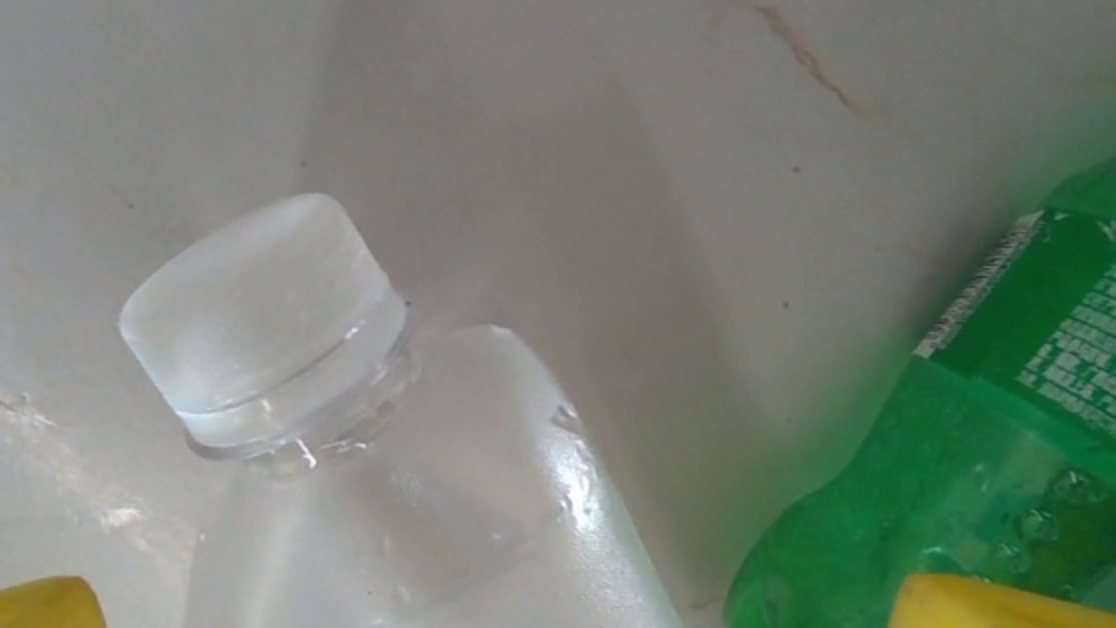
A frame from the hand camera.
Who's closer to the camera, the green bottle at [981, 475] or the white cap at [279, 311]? The white cap.
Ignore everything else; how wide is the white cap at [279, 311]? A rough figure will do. My estimate is 3 cm.
